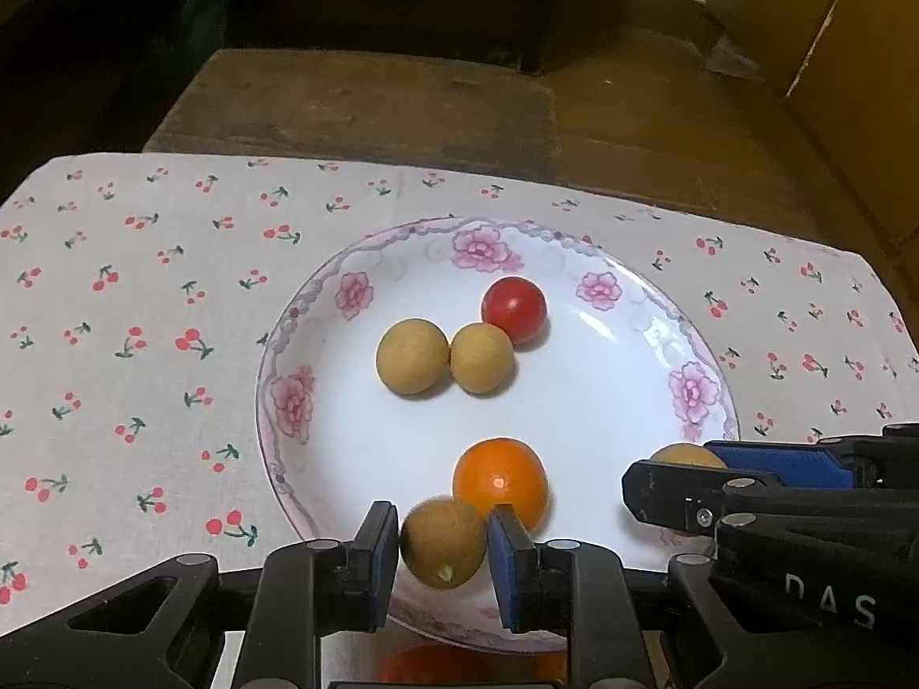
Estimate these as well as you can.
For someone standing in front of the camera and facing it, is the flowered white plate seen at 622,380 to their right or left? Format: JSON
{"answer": "left"}
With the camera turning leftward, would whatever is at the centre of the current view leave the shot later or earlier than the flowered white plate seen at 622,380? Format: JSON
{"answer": "later"}
